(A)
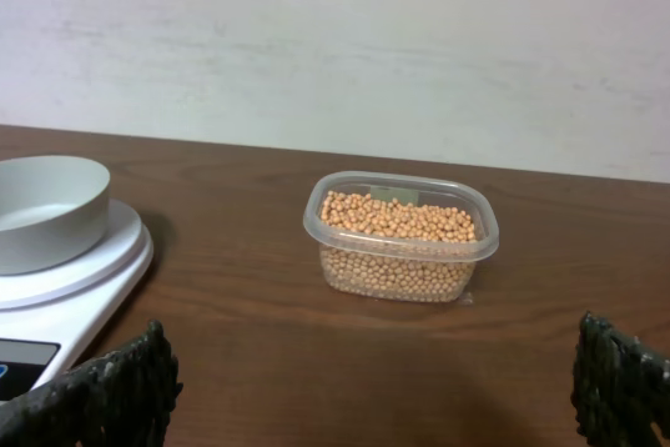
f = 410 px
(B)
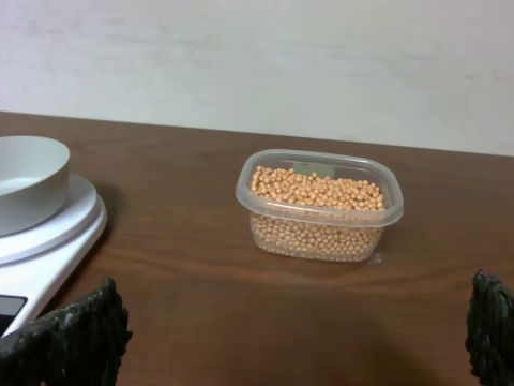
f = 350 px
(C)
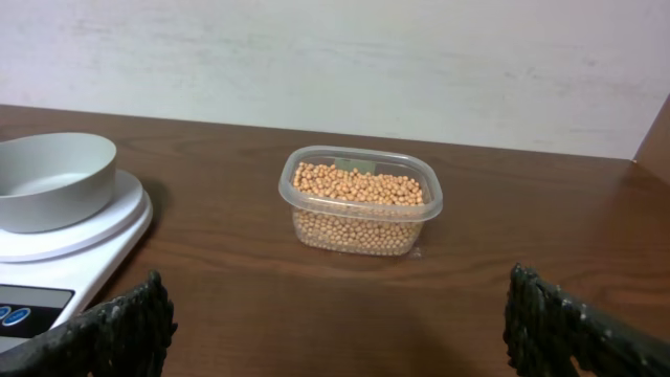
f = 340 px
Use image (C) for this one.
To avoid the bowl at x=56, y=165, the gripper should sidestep right.
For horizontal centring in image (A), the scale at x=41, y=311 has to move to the right.
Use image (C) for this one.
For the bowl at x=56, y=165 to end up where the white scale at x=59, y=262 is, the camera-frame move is 55 mm to the right, 85 mm down and 65 mm back.
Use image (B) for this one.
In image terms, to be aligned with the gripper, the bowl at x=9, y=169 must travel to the right.
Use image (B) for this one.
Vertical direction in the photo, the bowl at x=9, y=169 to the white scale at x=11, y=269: down.
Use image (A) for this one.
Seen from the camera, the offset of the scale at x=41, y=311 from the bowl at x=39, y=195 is 56 mm to the right, 85 mm down and 66 mm back.
